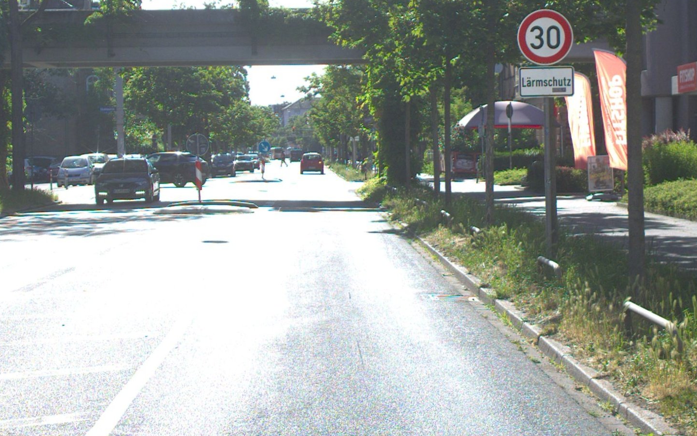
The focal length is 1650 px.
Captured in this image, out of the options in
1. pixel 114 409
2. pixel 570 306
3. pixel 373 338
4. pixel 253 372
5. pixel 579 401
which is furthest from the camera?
pixel 570 306

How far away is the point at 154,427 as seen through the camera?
30.8 feet

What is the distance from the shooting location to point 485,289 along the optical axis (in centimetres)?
1963

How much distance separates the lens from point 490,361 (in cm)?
1297

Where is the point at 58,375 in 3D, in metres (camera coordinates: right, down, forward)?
(-2.02, 1.09, 11.46)

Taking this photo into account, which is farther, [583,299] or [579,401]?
[583,299]

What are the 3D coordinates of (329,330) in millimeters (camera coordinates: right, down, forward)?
(-169, 1006, 14919)

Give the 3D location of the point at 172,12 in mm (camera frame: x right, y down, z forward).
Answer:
(-5891, -6840, 55053)

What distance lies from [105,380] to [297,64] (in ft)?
160

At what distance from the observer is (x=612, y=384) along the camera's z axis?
11299 mm

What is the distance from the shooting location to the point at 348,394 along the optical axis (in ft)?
35.8

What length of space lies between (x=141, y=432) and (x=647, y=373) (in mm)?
3711

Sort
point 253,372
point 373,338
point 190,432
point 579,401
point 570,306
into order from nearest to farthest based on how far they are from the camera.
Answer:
point 190,432, point 579,401, point 253,372, point 373,338, point 570,306

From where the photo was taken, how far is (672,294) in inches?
523

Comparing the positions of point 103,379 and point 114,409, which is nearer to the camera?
point 114,409

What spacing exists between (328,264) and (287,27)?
3206 cm

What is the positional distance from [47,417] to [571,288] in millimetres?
6999

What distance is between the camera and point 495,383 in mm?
11660

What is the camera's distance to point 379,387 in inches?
449

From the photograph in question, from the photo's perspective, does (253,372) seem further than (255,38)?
No

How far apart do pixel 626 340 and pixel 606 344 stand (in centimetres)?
18

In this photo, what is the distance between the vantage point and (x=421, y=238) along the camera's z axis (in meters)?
30.1

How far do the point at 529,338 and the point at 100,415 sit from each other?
585 cm
